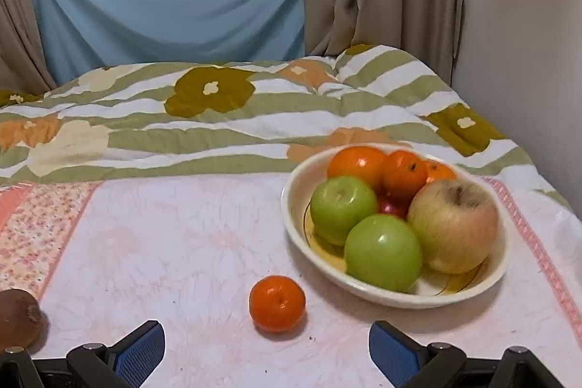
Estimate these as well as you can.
Input: Listing them left to right as the camera sees them, which should I name first, the loose mandarin @ (277, 303) or the pale apple @ (453, 227)?
Output: the loose mandarin
Input: Would a gripper moving from the pale apple @ (453, 227) to the loose mandarin @ (277, 303) need to go rightward in the frame?
Output: no
Input: If y coordinates were measured upward from the bottom edge of the photo, which of the loose mandarin @ (277, 303) or the pale apple @ (453, 227) would have the smaller y?
Output: the loose mandarin
Input: Would the blue cloth @ (167, 6) appear on the left or right if this photo were shown mirrored?
Output: right
